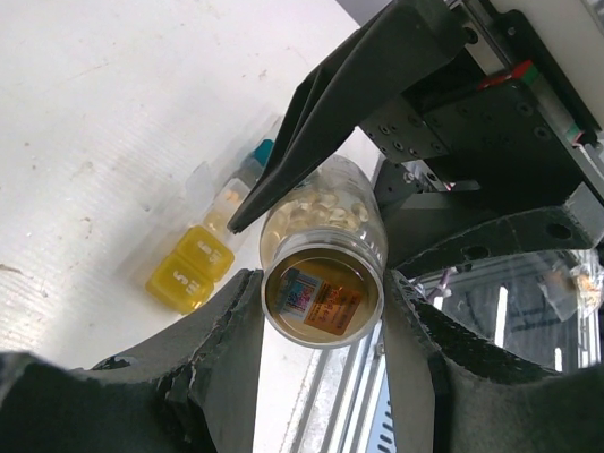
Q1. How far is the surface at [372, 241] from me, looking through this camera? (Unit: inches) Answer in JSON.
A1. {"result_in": 6}

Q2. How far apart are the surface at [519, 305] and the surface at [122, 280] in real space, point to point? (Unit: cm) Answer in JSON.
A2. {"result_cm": 56}

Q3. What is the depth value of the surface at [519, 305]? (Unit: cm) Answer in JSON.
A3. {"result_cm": 64}

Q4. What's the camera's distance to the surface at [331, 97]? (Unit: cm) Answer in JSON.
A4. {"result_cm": 15}

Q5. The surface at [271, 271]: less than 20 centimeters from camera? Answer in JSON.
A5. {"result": true}

